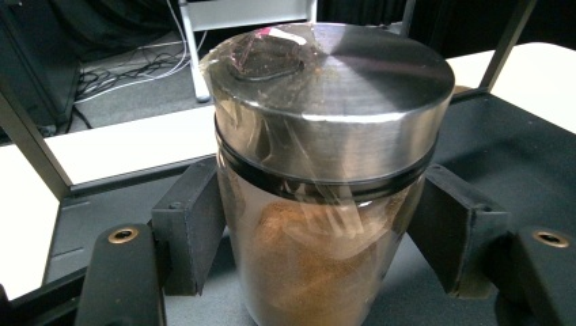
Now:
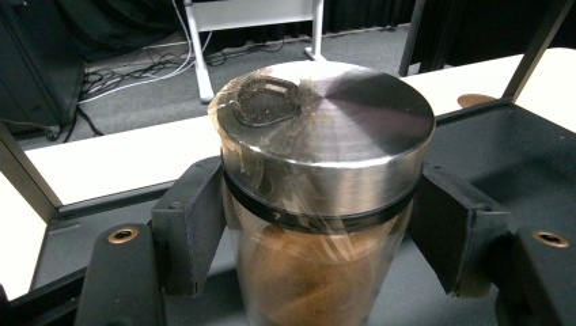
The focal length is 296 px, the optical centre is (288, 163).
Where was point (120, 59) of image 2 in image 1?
[115, 59]
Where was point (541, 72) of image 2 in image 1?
[518, 65]
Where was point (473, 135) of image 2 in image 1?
[450, 121]
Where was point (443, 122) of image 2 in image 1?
hidden
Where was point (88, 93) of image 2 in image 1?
[84, 93]
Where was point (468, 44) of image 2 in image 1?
[457, 41]
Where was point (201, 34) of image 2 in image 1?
[196, 34]
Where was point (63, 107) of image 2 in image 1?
[59, 107]
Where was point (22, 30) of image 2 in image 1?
[18, 30]
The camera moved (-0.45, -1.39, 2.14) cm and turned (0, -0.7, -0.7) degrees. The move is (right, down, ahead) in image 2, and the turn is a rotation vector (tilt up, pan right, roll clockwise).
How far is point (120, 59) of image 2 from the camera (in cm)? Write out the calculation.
Same point in image 1: (115, 59)
Lens distortion: small
With the camera's turn undone = (115, 59) rotated by (0, 0.7, 0.7) degrees = (121, 58)
Disparity in x = 121 - 120 = 1 px, too small to triangulate
Estimated depth ≈ 170.0 cm
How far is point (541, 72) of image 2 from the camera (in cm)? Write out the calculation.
Same point in image 1: (518, 65)
Lens distortion: small
With the camera's turn undone = (518, 65) rotated by (0, 0.7, 0.7) degrees = (525, 67)
Disparity in x = 525 - 541 = -16 px
Pixels from centre = 525 - 288 = 237 px
Depth = (focal length · move right - pixels from centre · move ahead) / disparity = (296 · (-0.45) - 237 · 2.14) / (-16) = (-133.2 - 507.18) / (-16) = -640.38 / (-16) = 40.0 cm
